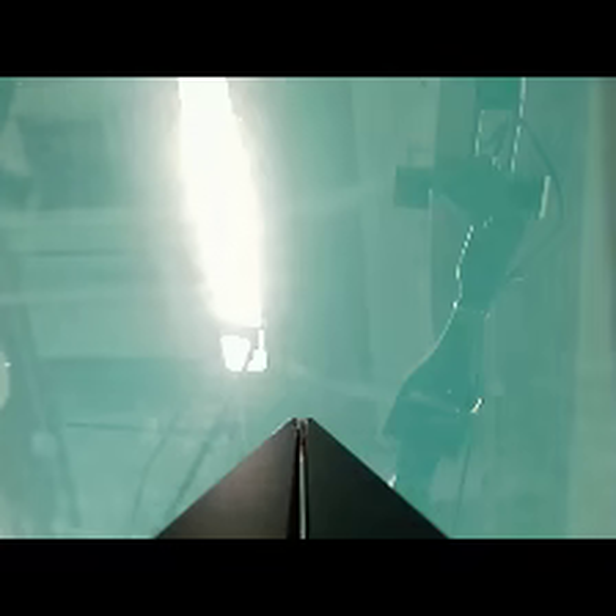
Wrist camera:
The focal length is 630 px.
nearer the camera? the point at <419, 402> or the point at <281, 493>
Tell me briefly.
The point at <281, 493>.
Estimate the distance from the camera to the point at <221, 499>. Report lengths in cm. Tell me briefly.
About 11.8cm.
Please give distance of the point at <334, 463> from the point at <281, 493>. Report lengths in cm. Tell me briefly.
Just about 1.6cm.
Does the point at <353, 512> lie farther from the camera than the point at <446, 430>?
no
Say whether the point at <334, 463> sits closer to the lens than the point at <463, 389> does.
yes
